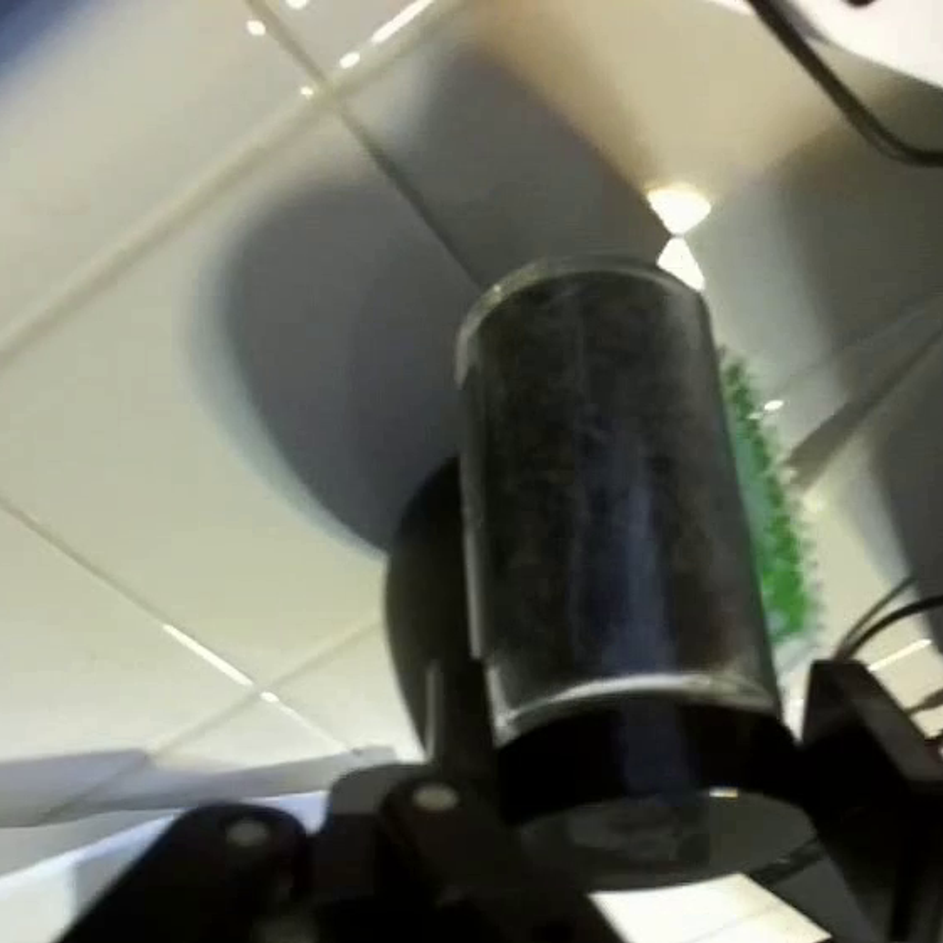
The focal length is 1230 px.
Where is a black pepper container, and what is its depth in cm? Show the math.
Location: (611, 577)
Opposite edges: (465, 515), (736, 477)
Size in pixels = sqrt((736 - 465)^2 + (515 - 477)^2) = 274 px
Actual size: about 4.1 cm
Distance = focal length * actual size / size in pixels = 1230 * 4.1 / 274 = 18.4 cm
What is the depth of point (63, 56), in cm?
27.5
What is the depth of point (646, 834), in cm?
16.4
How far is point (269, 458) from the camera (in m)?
0.369
